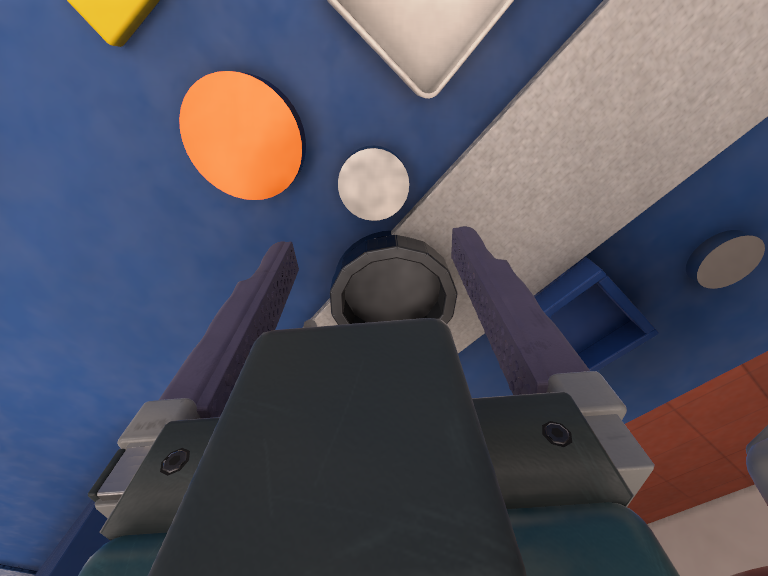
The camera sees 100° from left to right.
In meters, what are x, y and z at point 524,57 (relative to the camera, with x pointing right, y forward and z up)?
(0.104, 0.237, 0.170)

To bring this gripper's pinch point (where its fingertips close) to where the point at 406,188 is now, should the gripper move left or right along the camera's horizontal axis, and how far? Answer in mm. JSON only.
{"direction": "right", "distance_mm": 25}

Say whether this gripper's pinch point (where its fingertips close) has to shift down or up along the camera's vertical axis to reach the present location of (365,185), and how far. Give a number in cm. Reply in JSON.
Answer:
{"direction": "up", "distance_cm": 6.6}

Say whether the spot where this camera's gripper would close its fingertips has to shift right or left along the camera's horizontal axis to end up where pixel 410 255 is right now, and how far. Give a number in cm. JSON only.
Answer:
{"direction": "right", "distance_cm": 2.8}

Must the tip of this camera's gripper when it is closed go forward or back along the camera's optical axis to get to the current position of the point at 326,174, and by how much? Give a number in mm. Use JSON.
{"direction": "forward", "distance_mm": 111}

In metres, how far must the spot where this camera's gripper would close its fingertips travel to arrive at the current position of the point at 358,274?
0.151

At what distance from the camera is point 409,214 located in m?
0.289

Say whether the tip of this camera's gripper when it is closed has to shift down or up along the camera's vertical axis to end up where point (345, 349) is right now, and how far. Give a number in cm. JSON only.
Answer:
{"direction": "down", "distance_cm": 2.9}

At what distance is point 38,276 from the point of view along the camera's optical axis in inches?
12.73

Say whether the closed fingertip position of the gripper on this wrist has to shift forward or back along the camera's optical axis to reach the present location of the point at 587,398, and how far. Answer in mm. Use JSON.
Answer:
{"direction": "back", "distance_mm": 96}

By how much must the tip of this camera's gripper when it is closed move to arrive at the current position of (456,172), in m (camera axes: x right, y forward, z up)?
(0.066, 0.099, 0.076)

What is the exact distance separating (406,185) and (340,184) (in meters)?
0.055

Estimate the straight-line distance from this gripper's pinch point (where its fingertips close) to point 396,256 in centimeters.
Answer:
11.2

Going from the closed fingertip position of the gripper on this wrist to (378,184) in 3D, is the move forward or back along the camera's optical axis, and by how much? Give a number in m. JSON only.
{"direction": "forward", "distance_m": 0.103}

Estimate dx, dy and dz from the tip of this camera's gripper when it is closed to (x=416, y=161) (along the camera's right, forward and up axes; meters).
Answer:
(0.033, 0.107, 0.088)

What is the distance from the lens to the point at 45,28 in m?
0.221

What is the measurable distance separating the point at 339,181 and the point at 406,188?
0.185 feet

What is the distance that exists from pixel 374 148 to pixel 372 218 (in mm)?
58

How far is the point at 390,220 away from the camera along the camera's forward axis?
0.302 meters

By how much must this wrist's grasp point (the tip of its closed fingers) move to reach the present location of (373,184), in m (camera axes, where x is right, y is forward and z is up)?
(-0.003, 0.103, 0.067)
